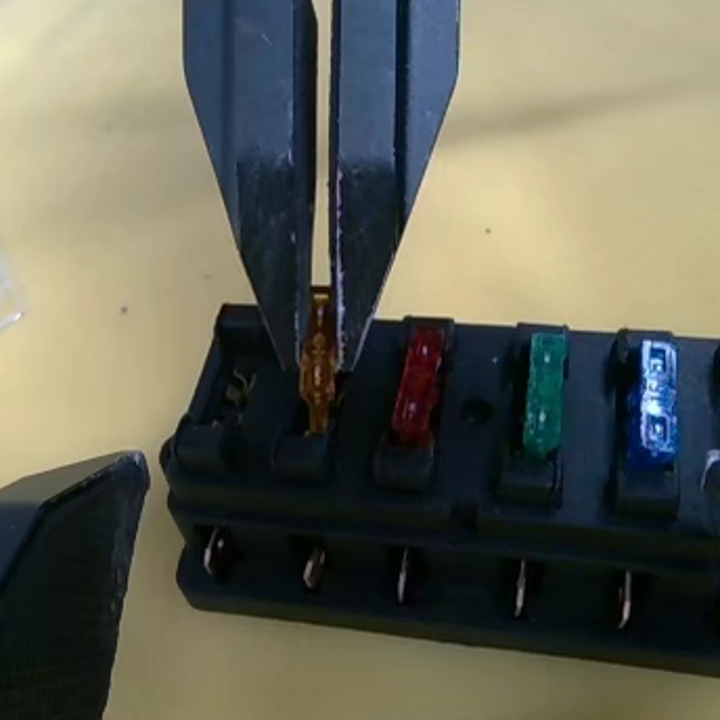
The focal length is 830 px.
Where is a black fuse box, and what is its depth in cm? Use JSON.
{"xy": [467, 538], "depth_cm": 11.8}
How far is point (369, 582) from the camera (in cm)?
13.1
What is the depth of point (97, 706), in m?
0.085
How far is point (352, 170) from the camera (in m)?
0.102
